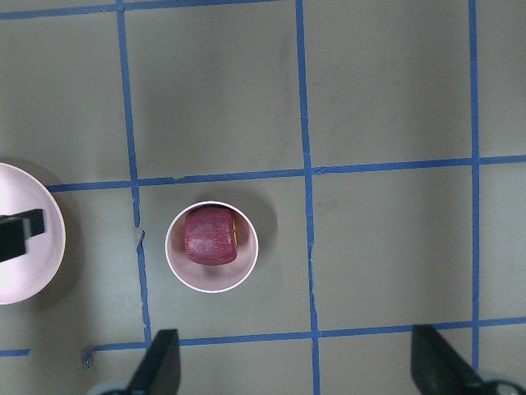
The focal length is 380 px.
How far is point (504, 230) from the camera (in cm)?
54.2
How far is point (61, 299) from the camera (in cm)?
54.8
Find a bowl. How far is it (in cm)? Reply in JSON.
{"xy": [201, 277], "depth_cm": 51.4}
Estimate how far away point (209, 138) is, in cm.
52.6
